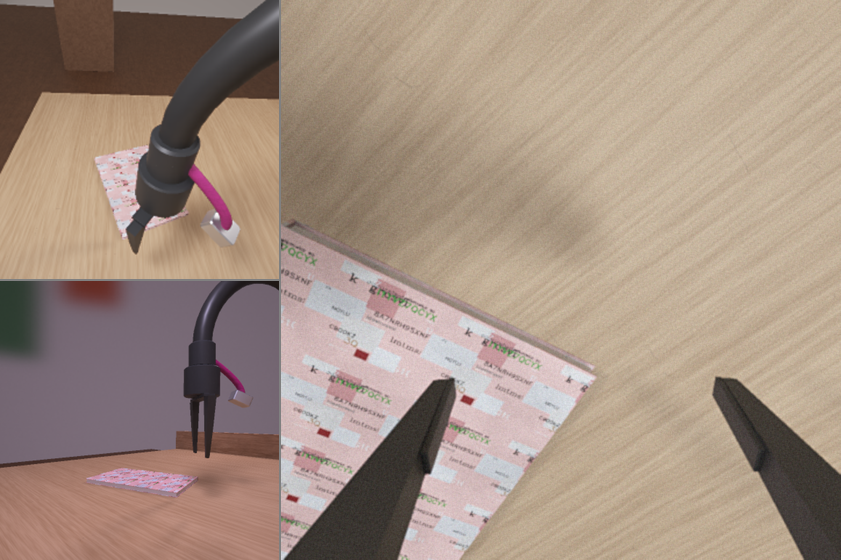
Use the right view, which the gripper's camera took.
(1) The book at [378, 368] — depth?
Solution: 0.215 metres
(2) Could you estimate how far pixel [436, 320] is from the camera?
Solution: 0.205 metres
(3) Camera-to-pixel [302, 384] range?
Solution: 0.217 metres
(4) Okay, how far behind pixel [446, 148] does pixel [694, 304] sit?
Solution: 0.035 metres
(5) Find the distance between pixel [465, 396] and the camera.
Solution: 0.224 metres
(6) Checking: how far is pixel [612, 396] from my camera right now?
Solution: 0.240 metres
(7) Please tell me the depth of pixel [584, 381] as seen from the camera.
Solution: 0.222 metres
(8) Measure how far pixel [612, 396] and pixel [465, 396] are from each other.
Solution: 0.082 metres
